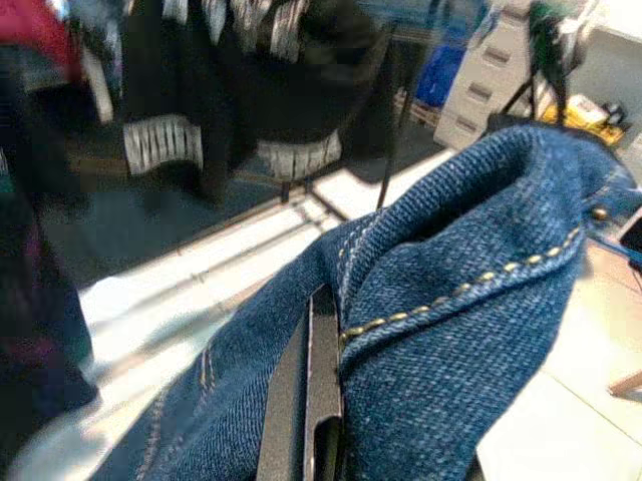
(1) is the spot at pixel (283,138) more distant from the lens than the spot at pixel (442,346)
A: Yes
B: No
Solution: A
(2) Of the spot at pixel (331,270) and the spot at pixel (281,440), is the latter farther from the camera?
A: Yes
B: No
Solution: B
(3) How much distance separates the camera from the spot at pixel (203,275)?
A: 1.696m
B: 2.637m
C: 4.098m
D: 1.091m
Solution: D
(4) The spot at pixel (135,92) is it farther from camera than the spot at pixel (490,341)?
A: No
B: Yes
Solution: B
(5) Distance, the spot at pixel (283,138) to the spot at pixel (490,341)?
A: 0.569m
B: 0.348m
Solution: A
